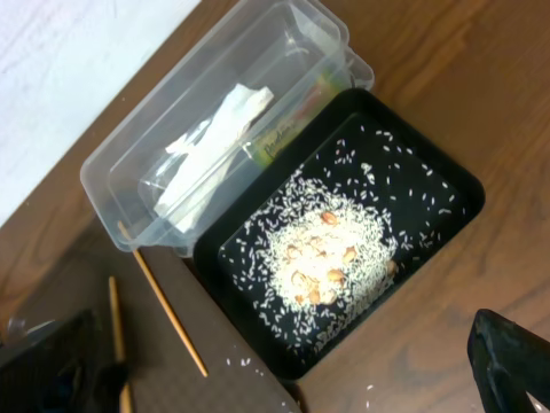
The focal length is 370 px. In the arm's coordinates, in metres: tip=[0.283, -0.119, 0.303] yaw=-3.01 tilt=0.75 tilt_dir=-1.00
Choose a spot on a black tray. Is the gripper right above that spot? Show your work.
Black tray: pixel (427, 176)
Spot straight below the gripper: (394, 306)
Error right in the image ≈ 0.043 m
Error up in the image ≈ 0.132 m
Image right, in the arm's axes = (cos(yaw), sin(yaw)) = (cos(-3.01), sin(-3.01)) = (-0.991, -0.131)
Image up, in the arm's axes = (-sin(yaw), cos(yaw)) = (0.131, -0.991)
Move = error right × image right + error up × image up = 0.043 × (-0.991, -0.131) + 0.132 × (0.131, -0.991) = (-0.025, -0.136) m
New position = tip + move = (0.283, -0.119) + (-0.025, -0.136) = (0.258, -0.255) m
Distance to move = √((-0.025)² + (-0.136)²) = 0.138 m
Lined up (within 0.02 m)? 0.138 ≥ 0.02, so no
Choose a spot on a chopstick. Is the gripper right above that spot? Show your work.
Chopstick: pixel (175, 325)
Spot straight below the gripper: (394, 306)
Error right in the image ≈ -0.259 m
Error up in the image ≈ -0.026 m
Image right, in the arm's axes = (cos(yaw), sin(yaw)) = (cos(-3.01), sin(-3.01)) = (-0.991, -0.131)
Image up, in the arm's axes = (-sin(yaw), cos(yaw)) = (0.131, -0.991)
Move = error right × image right + error up × image up = -0.259 × (-0.991, -0.131) + (-0.026) × (0.131, -0.991) = (0.253, 0.060) m
New position = tip + move = (0.283, -0.119) + (0.253, 0.060) = (0.536, -0.059) m
Distance to move = √(0.253² + 0.060²) = 0.260 m
Lined up (within 0.02 m)? 0.260 ≥ 0.02, so no
